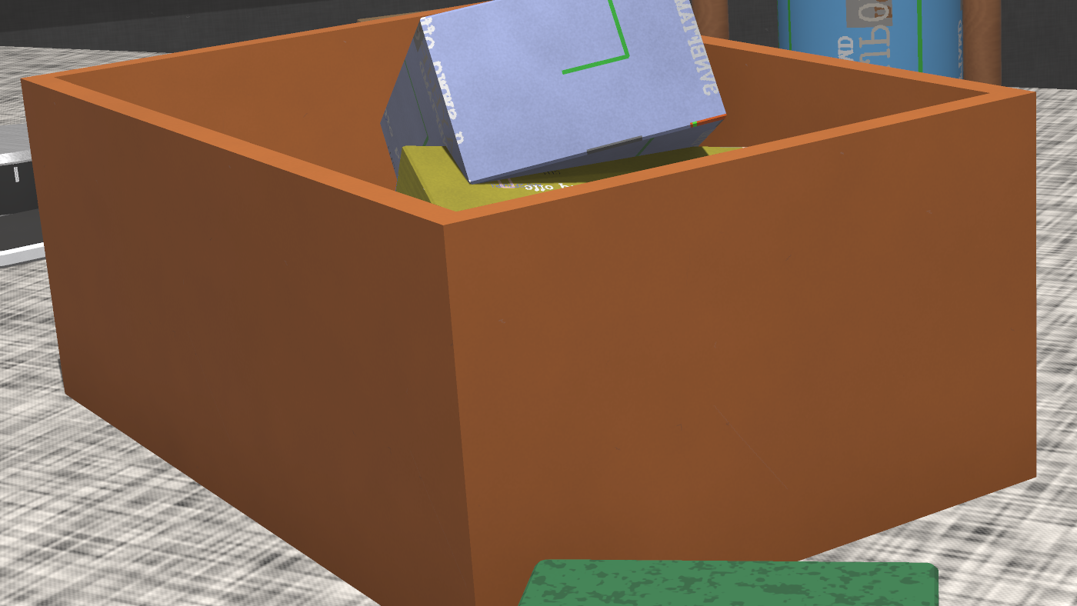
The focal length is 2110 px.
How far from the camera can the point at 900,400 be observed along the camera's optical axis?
1.994 feet

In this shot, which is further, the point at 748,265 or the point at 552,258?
the point at 748,265

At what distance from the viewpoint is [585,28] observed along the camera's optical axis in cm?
63.6

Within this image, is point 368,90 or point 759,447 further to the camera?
point 368,90

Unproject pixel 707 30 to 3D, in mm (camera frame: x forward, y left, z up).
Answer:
(1147, -92, 148)

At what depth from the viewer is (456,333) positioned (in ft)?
1.705

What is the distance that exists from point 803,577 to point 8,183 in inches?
25.42

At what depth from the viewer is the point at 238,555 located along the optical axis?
631mm

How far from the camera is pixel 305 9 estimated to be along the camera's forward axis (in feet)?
10.108

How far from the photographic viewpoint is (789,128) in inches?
27.45

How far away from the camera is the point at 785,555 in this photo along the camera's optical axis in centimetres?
59.6

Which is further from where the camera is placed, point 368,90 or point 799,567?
point 368,90

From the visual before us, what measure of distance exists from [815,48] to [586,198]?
0.454 m

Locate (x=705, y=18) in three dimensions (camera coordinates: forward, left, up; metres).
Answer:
(1.145, -0.090, 0.155)

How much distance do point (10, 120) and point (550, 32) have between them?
30.12 inches

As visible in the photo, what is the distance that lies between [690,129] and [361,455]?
0.147 m

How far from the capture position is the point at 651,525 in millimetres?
567
